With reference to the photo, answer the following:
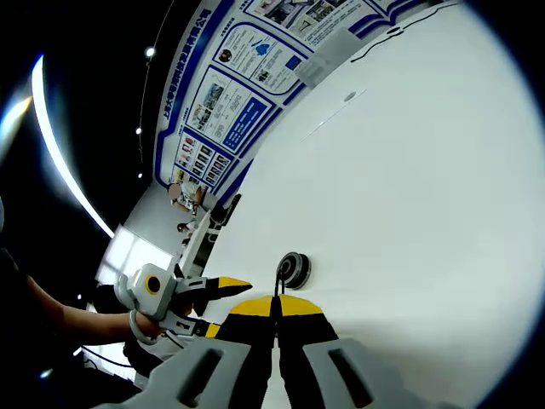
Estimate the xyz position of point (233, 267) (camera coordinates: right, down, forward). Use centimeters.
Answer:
(-9.6, 13.1, 38.9)

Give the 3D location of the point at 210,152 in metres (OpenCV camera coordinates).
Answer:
(-1.122, -0.991, 2.859)

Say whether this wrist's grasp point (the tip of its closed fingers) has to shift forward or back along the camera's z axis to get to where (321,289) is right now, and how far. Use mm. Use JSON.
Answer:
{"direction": "forward", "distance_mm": 36}

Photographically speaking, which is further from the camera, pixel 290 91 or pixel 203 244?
pixel 203 244

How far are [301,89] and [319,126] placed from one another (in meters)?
1.815

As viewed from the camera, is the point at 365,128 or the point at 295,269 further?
the point at 365,128

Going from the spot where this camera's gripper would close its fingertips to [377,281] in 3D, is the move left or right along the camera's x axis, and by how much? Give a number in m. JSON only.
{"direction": "right", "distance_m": 0.076}

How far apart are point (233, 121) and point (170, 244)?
3166 millimetres

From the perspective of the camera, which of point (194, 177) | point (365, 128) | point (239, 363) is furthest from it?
point (194, 177)

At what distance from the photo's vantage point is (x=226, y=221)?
735 mm

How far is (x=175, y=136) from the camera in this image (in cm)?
267.2

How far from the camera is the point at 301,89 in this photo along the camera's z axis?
1.751m

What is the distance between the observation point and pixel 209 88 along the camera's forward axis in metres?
1.876

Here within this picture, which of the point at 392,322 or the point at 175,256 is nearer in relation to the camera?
the point at 392,322

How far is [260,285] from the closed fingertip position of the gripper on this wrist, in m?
0.146

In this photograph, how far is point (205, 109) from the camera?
2.167m

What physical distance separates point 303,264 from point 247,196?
49.9 centimetres

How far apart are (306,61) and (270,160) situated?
643mm

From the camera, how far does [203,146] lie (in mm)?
2780

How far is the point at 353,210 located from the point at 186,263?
82.84 inches

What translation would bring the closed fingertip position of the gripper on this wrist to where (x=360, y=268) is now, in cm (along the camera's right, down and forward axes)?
(6.9, -1.1, 1.3)

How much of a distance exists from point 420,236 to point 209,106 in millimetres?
2724

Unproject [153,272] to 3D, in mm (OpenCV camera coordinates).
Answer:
(-171, 86, 199)

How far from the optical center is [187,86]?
1.857 metres

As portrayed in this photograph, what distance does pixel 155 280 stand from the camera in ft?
0.641

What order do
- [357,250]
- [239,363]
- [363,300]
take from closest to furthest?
[239,363]
[363,300]
[357,250]

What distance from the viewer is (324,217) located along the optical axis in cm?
22.0
